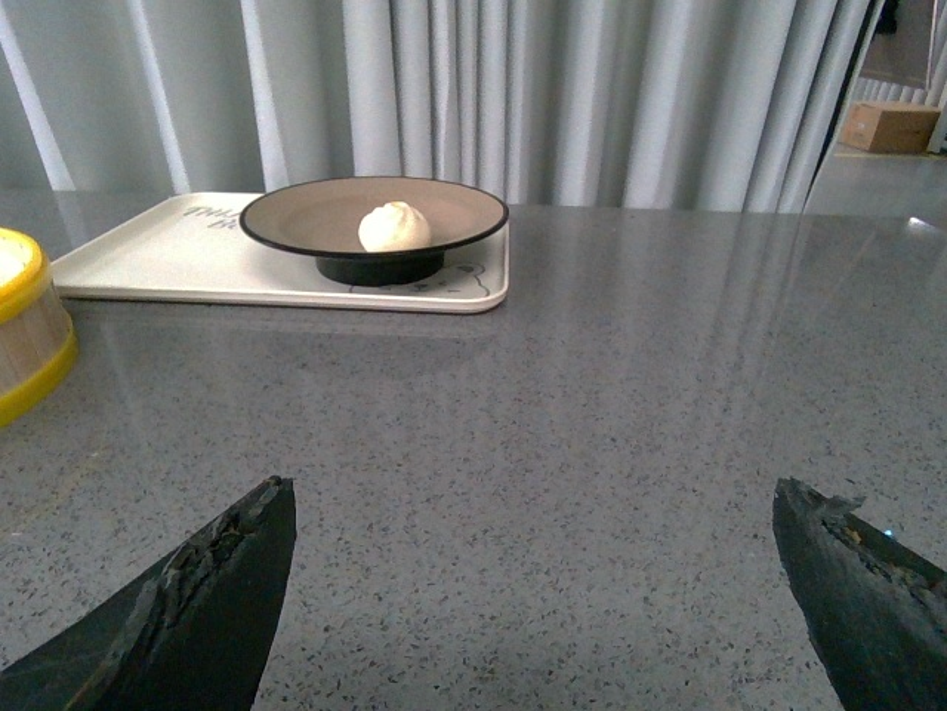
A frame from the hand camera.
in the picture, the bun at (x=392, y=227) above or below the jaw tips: above
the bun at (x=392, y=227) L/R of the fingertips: left
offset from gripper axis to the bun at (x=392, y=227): 2.9 inches left; 2.8 inches down
